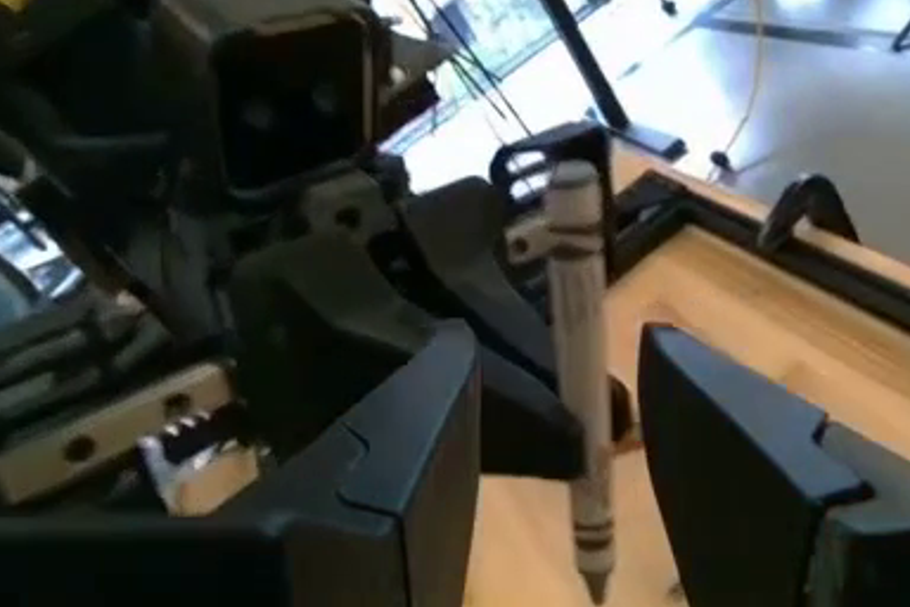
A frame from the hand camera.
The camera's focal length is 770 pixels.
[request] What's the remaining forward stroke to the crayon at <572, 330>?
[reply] Approximately 2.0 cm
